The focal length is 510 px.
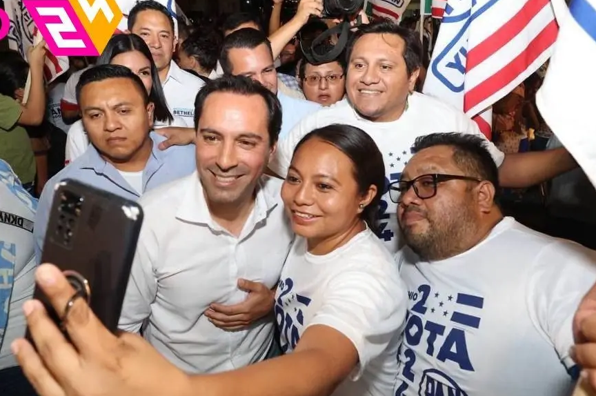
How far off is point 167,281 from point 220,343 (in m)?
0.37

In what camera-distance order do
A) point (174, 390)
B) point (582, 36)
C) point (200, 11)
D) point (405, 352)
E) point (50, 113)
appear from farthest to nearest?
point (200, 11), point (50, 113), point (405, 352), point (582, 36), point (174, 390)

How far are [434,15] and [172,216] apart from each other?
3.91 m

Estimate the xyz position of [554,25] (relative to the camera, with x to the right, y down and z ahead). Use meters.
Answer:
(1.37, -0.92, 2.79)

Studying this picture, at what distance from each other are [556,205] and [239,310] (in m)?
3.12

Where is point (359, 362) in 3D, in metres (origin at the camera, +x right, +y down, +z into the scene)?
(0.16, 0.44, 1.38)

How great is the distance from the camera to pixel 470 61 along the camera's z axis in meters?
2.89

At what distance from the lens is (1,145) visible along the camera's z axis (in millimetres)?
3754

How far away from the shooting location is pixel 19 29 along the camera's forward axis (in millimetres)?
5522

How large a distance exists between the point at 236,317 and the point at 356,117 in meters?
1.26

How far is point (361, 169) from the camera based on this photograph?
1.92 m

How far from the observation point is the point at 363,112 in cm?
268

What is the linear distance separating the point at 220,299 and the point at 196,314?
0.12m

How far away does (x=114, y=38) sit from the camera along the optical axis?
10.1ft

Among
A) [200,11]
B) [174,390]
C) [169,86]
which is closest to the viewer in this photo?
[174,390]

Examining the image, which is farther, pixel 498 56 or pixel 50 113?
pixel 50 113

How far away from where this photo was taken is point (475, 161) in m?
2.02

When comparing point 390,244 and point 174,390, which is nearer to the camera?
point 174,390

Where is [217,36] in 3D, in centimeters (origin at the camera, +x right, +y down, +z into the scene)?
(-97, -196, 621)

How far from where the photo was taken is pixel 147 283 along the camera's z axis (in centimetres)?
202

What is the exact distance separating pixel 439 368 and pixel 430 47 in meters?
4.46

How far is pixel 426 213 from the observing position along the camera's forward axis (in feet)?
6.30

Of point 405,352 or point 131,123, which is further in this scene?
point 131,123
